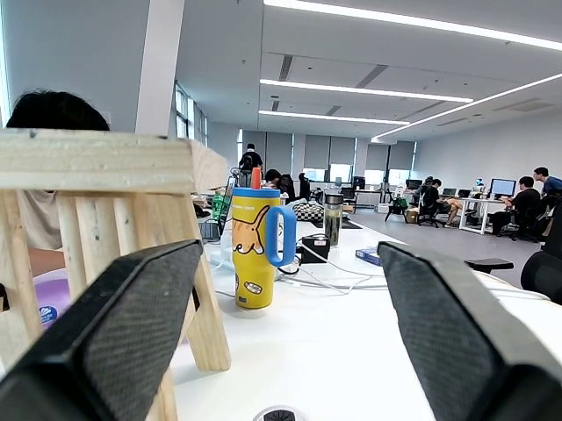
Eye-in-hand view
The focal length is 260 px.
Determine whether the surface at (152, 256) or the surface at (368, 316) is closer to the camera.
The surface at (152, 256) and the surface at (368, 316) differ in depth, and the closer of them is the surface at (152, 256).
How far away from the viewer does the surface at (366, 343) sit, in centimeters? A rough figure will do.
Judging by eye, the surface at (366, 343) is 38 centimeters from the camera.
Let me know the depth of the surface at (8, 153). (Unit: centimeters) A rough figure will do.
Along the camera's viewing axis, the surface at (8, 153) is 11 centimeters out.
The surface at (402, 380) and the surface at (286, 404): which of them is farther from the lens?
Checking the surface at (402, 380) against the surface at (286, 404), the farther from the camera turns out to be the surface at (402, 380).
